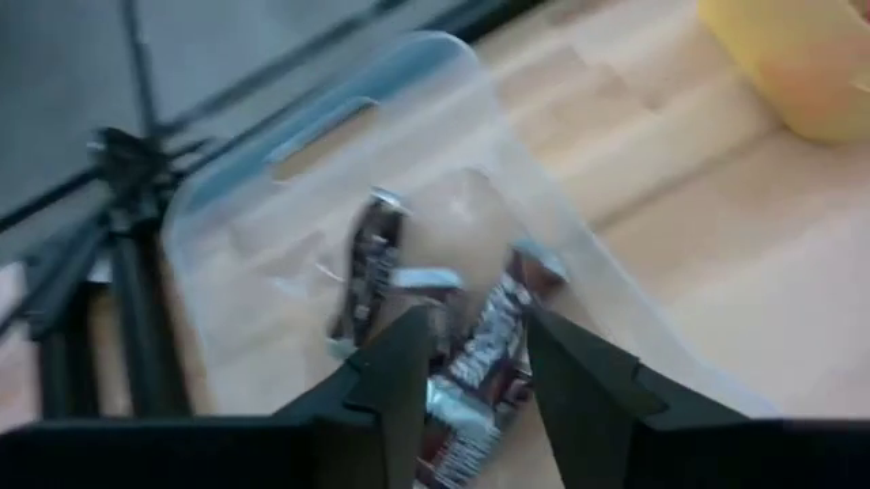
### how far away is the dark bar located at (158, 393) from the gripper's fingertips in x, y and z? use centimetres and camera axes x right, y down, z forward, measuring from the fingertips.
(-15.3, 5.4, 11.2)

